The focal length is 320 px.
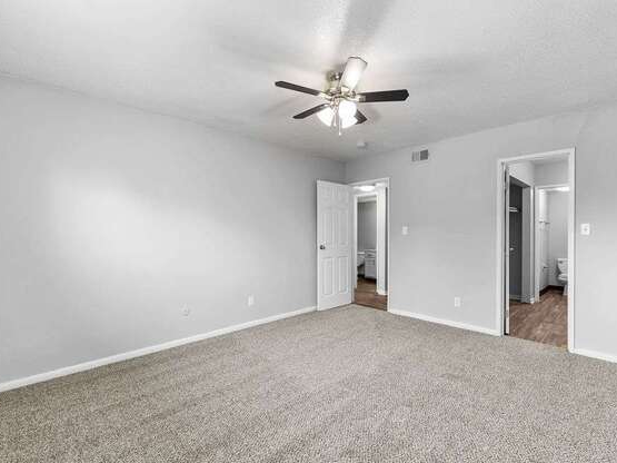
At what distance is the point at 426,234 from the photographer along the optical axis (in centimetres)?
438

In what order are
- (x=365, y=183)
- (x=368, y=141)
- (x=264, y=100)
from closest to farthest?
1. (x=264, y=100)
2. (x=368, y=141)
3. (x=365, y=183)

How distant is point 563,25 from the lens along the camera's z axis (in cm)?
184

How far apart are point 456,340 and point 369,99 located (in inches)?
111

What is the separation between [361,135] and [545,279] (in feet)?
17.2

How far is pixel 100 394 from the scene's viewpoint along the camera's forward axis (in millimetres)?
2595

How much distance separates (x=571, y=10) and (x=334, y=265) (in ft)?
13.3

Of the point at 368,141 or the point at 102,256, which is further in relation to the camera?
the point at 368,141

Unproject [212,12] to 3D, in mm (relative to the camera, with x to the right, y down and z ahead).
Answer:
(-540, -1248, 1886)

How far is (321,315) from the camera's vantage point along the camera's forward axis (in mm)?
4688

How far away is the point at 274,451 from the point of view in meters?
1.87

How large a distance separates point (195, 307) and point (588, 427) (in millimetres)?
3583

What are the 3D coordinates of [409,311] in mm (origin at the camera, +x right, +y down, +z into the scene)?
(1463, 1140, 4570)

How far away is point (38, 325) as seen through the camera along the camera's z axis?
284cm

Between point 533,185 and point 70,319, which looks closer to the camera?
point 70,319

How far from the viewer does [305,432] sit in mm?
2029

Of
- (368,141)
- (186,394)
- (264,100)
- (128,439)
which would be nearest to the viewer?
(128,439)

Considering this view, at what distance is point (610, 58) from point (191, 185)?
3835mm

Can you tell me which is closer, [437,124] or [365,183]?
[437,124]

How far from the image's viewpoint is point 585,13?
173 centimetres

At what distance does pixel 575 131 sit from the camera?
123 inches

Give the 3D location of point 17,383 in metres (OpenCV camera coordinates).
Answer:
(-2.32, 1.21, 2.74)

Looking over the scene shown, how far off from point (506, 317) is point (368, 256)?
436cm
